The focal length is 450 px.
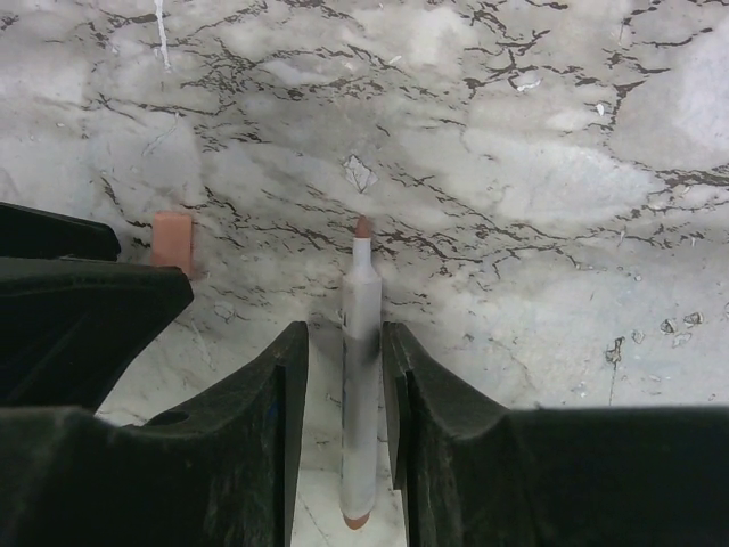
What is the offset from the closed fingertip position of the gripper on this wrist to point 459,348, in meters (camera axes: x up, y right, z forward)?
(-0.006, 0.038, 0.001)

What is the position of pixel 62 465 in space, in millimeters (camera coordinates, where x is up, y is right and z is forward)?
(-14, -22, 32)

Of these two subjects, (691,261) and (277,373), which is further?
(691,261)

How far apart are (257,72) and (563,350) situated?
0.433 feet

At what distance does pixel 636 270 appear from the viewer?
0.444ft

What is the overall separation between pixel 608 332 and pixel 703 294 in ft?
0.094

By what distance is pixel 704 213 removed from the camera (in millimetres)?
129

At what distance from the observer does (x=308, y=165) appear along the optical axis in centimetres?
14.5

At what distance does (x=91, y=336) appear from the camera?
0.388 feet

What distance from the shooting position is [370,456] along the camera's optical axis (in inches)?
6.30

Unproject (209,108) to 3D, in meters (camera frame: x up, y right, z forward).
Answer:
(0.055, -0.052, 0.146)

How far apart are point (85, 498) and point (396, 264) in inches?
4.71

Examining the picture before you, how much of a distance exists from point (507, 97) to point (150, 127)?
0.116 metres

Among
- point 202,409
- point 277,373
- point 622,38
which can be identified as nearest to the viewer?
point 202,409

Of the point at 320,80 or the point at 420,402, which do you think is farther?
the point at 320,80

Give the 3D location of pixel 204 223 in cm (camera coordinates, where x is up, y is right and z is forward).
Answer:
(1.8, -5.6, 15.5)

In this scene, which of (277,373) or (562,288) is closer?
(277,373)

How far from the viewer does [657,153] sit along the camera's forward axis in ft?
0.418

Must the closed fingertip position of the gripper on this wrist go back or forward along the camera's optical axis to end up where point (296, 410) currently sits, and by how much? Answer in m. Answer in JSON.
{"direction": "back", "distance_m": 0.033}

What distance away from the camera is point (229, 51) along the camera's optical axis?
14.1 centimetres

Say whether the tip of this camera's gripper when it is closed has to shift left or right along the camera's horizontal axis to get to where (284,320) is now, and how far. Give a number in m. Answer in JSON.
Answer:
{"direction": "left", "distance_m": 0.022}

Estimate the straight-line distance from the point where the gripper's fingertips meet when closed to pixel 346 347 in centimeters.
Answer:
0.6

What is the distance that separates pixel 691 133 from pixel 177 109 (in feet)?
0.516

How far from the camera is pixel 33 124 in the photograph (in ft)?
0.518

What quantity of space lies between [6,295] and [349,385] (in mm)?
98

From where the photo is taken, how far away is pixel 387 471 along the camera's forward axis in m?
0.166

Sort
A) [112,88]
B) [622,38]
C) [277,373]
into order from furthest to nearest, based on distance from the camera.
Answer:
[112,88] → [622,38] → [277,373]
